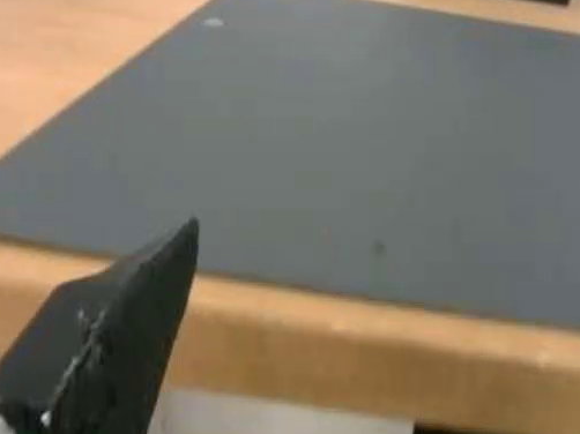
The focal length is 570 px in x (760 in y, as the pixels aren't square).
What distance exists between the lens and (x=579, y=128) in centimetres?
30.7

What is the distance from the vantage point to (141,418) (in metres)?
0.106

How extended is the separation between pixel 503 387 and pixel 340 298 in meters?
0.056

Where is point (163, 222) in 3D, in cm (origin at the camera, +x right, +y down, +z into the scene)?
(-4.4, 0.2, 20.7)

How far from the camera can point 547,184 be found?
25.0 cm

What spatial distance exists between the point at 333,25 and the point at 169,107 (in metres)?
0.188

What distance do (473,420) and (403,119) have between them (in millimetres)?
154

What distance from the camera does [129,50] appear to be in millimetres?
359

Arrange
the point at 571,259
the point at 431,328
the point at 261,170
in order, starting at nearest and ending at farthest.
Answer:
the point at 431,328, the point at 571,259, the point at 261,170

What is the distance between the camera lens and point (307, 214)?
216 millimetres

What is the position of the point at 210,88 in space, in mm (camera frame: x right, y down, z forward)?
(-41, -52, 315)

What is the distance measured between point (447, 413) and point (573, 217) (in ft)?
0.327

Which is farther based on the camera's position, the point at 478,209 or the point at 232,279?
the point at 478,209

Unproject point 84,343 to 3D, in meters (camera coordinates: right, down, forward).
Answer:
(-0.031, 0.015, 0.091)

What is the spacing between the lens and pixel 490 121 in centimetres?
30.4

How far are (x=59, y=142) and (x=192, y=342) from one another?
0.361 ft

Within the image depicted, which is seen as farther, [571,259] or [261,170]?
[261,170]

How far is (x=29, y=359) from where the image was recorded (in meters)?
0.089

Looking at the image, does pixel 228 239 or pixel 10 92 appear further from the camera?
pixel 10 92

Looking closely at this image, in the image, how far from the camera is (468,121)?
30.2 centimetres

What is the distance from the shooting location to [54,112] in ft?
0.918

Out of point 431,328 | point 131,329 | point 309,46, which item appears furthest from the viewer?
point 309,46
